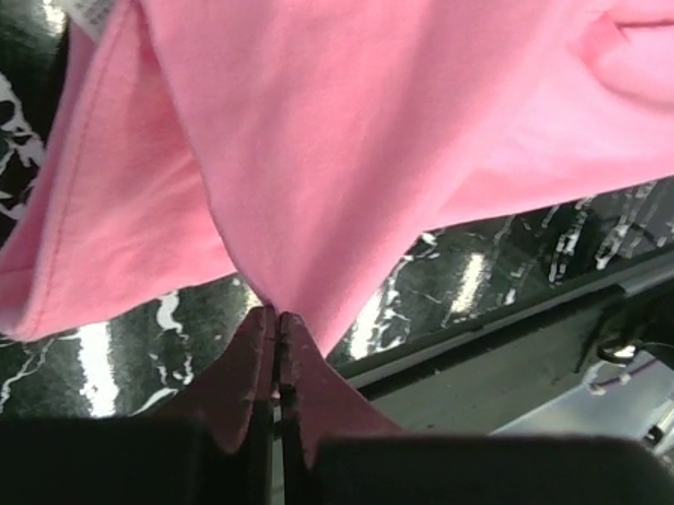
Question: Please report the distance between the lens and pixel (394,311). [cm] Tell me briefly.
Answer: Around 32.9 centimeters.

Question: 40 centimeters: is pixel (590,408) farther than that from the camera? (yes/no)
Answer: yes

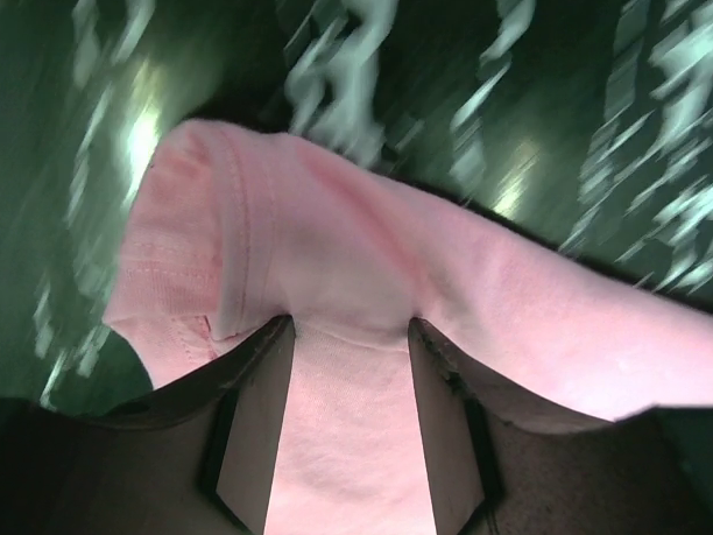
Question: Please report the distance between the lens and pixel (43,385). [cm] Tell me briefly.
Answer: Around 15.0 centimeters.

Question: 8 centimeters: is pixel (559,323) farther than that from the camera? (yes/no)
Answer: yes

